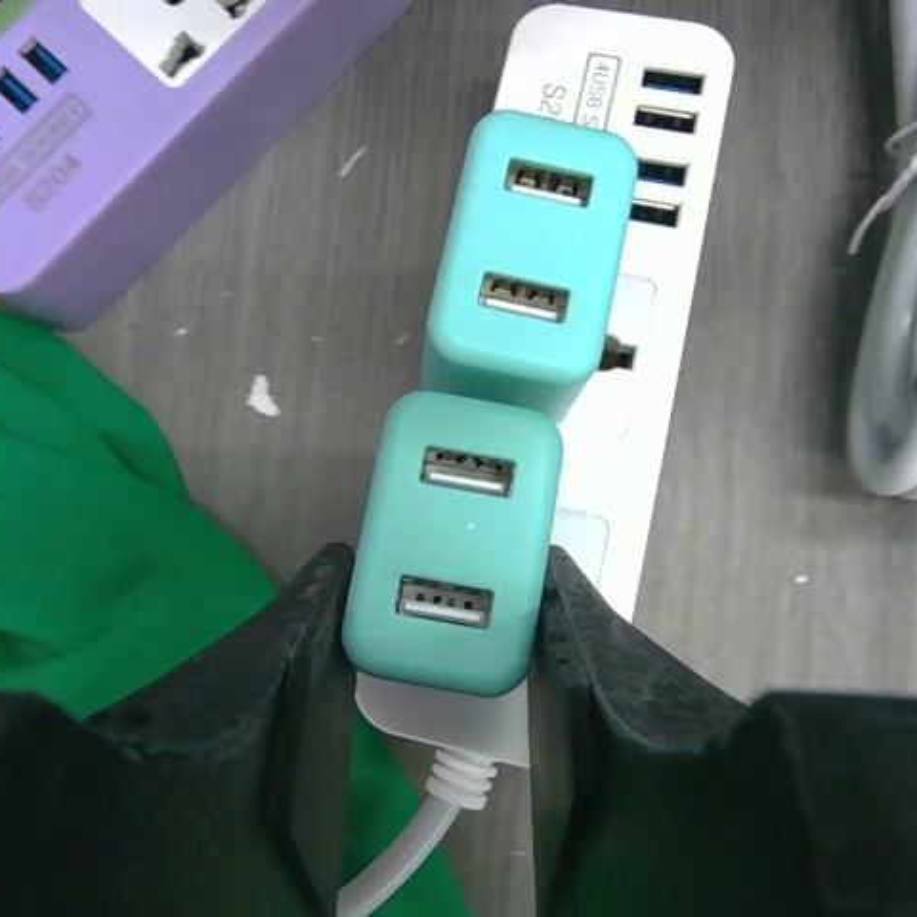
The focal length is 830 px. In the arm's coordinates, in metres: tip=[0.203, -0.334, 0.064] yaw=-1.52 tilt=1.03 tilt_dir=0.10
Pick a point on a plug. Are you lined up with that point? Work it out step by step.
Plug: pixel (440, 621)
Going straight down, the gripper lands at: (453, 570)
Error right in the image ≈ 0.005 m
Error up in the image ≈ -0.009 m
Image right, in the arm's axes = (cos(yaw), sin(yaw)) = (cos(-1.52), sin(-1.52)) = (0.051, -0.999)
Image up, in the arm's axes = (-sin(yaw), cos(yaw)) = (0.999, 0.051)
Move = error right × image right + error up × image up = 0.005 × (0.051, -0.999) + (-0.009) × (0.999, 0.051) = (-0.009, -0.005) m
Target = tip + move = (0.203, -0.334) + (-0.009, -0.005) = (0.194, -0.339) m
Length of the move = √((-0.009)² + (-0.005)²) = 0.010 m
Lined up (within 0.02 m)? 0.010 < 0.02, so yes
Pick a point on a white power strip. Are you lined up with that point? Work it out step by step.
White power strip: pixel (587, 56)
Going straight down, the gripper lands at: (453, 570)
Error right in the image ≈ 0.032 m
Error up in the image ≈ 0.108 m
Image right, in the arm's axes = (cos(yaw), sin(yaw)) = (cos(-1.52), sin(-1.52)) = (0.051, -0.999)
Image up, in the arm's axes = (-sin(yaw), cos(yaw)) = (0.999, 0.051)
Move = error right × image right + error up × image up = 0.032 × (0.051, -0.999) + 0.108 × (0.999, 0.051) = (0.110, -0.026) m
Target = tip + move = (0.203, -0.334) + (0.110, -0.026) = (0.313, -0.360) m
Length of the move = √(0.110² + (-0.026)²) = 0.113 m
Lined up (within 0.02 m)? 0.113 ≥ 0.02, so no
